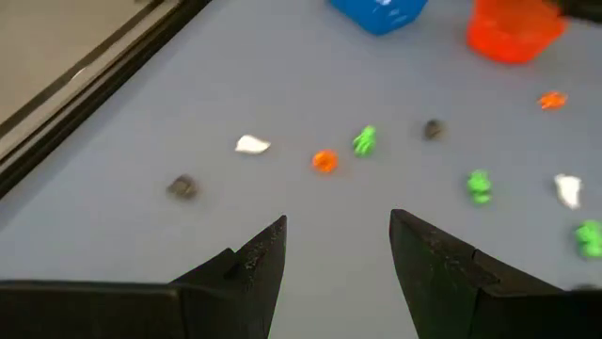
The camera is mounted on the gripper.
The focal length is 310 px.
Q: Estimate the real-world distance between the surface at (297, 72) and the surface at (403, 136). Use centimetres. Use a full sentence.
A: The surface at (297, 72) and the surface at (403, 136) are 15.9 cm apart.
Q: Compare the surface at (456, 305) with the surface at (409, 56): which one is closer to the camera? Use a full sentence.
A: Of the surface at (456, 305) and the surface at (409, 56), the shallower in depth is the surface at (456, 305).
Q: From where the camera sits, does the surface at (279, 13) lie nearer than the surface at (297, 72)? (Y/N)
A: N
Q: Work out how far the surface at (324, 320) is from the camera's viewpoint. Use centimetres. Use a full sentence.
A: In this image, the depth of the surface at (324, 320) is roughly 23.8 cm.
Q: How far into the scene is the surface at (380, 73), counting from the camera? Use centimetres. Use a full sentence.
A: The z-distance from the camera to the surface at (380, 73) is 40.1 cm.
